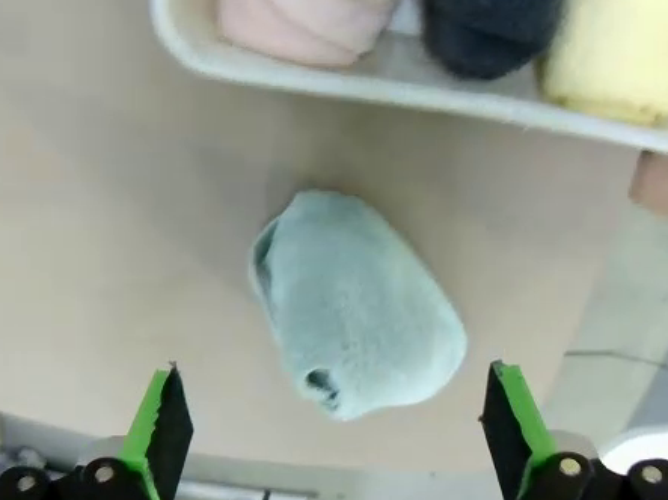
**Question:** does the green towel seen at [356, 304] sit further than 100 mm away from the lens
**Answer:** yes

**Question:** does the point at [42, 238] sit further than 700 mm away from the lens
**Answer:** no

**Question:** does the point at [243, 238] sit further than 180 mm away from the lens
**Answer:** yes

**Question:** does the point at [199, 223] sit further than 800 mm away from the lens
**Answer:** no

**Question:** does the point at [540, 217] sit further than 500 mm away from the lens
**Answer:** no

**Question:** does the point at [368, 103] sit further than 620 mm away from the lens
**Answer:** no

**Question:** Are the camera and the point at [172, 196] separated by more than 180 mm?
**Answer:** yes

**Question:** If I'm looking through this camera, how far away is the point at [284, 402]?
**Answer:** 451 mm

